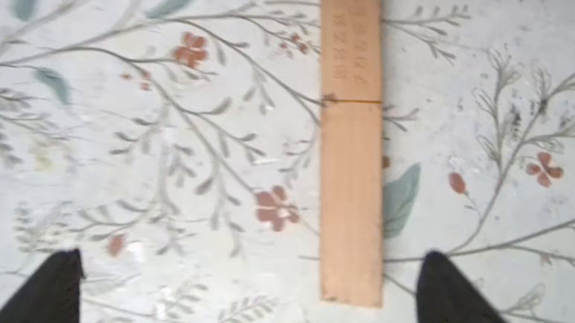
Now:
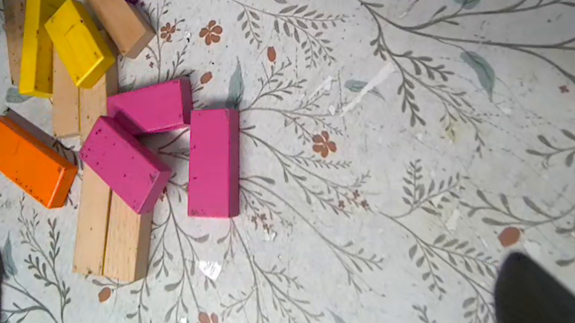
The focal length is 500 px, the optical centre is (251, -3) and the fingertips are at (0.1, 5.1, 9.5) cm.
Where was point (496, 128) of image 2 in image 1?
[81, 140]
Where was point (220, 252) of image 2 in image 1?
out of view
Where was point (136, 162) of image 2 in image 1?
out of view
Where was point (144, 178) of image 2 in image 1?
out of view
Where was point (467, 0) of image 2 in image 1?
[25, 12]
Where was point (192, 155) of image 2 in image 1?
out of view
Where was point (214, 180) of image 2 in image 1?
out of view
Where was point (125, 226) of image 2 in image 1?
out of view
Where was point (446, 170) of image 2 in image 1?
[49, 202]
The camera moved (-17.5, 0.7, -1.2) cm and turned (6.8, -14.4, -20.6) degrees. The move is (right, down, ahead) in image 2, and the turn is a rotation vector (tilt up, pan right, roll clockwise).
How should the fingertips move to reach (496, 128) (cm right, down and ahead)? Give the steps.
Same point in image 1: (81, 140)
Lens distortion: small
Without the rotation = (81, 140) rotated by (-6.8, 14.4, 20.6) degrees = (159, 148)
Shift in x = 159 − 496 = -337 px
Pixels from centre = 159 − 251 = -92 px
Depth = (focal length × move right − pixels from centre × move ahead) / shift = (500 × (-17.5) − (-92) × (-1.2)) / (-337) = (-8750 − 110.4) / (-337) = -8860.4 / (-337) = 26.3 cm
Right of the camera ≈ 12.9 cm
Down from the camera ≈ 6.4 cm
Offset = (right, down, depth) − fingertips = (12.9, 6.4, 26.3) − (0.1, 5.1, 9.5) = (12.8, 1.3, 16.8) cm
Is that point where the fingertips would close? no
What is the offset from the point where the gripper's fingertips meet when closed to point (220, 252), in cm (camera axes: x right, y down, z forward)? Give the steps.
Same point in image 1: out of view, so can't triangulate
Depth by eye ≈ 30.6 cm
Right of the camera ≈ -1.9 cm
Down from the camera ≈ 14.6 cm
Offset = (right, down, depth) − fingertips = (-1.9, 14.6, 30.6) − (0.1, 5.1, 9.5) = (-2.0, 9.5, 21.1) cm
Is that point where the fingertips would close? no
